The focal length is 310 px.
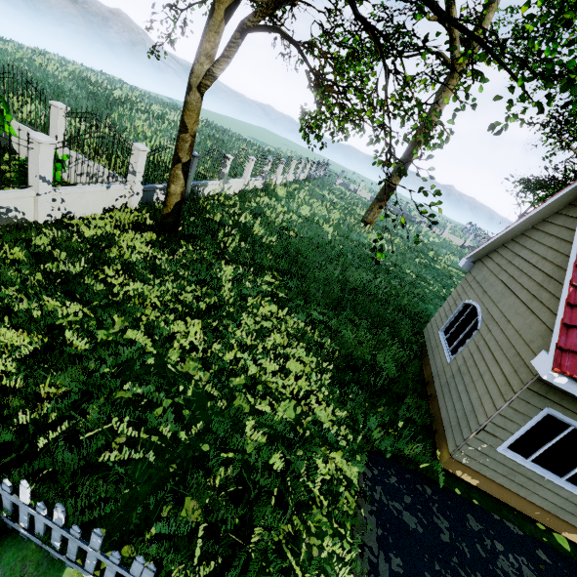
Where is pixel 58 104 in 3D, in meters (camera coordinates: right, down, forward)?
(-7.74, -6.15, 10.61)

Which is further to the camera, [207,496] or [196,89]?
[196,89]

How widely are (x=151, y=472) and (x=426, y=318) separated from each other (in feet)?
42.2

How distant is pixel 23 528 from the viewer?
11.2 feet

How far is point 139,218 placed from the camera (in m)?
10.9

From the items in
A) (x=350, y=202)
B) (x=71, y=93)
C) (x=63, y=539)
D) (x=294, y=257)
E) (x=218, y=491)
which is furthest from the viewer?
(x=350, y=202)

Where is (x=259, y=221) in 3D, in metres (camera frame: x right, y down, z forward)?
(-1.42, -3.25, 15.25)

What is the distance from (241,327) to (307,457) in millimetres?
3517

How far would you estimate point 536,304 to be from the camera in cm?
679

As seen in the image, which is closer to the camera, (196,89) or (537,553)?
(537,553)

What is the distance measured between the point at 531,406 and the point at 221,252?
9375mm

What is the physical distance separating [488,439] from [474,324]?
134 inches

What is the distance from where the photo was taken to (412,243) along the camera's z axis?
93.6ft

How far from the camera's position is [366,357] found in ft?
30.0

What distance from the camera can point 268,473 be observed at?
517 centimetres

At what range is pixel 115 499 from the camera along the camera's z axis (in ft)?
13.6

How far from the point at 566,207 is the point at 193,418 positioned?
9.63m

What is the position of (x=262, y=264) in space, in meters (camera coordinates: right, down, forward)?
(-0.94, -0.86, 11.19)

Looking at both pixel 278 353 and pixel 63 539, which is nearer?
pixel 63 539

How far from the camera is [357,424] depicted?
6682mm

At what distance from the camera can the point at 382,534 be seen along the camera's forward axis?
16.6 ft

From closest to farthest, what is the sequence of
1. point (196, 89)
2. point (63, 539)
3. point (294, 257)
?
point (63, 539), point (196, 89), point (294, 257)

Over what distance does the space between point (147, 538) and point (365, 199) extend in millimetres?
44140
